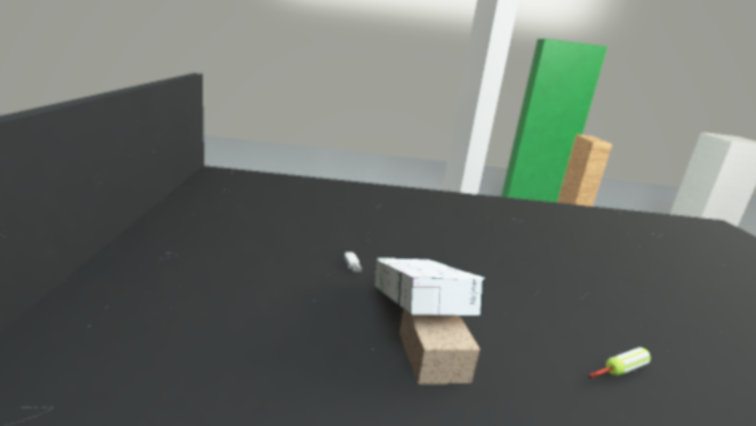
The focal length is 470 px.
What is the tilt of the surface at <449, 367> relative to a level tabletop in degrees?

90 degrees

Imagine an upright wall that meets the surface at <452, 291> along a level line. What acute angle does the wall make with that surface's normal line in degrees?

69 degrees

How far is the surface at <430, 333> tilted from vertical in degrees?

90 degrees

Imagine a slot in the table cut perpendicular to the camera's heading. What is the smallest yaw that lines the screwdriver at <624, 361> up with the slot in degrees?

31 degrees

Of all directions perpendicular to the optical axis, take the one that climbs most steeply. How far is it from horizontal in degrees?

70 degrees

